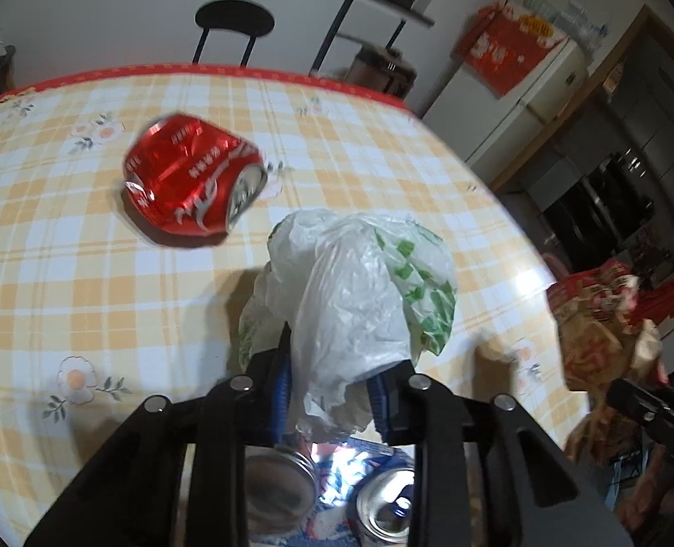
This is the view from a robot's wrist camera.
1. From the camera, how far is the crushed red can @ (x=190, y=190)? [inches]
Estimated at 6.3 inches.
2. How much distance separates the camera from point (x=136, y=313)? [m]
It's 0.144 metres away.
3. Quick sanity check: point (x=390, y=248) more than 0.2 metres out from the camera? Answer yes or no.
no
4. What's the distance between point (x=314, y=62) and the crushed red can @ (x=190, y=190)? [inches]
Around 52.2 inches, point to point.
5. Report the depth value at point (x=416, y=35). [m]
The depth is 1.091 metres.
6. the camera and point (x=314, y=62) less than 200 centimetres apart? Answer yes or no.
yes
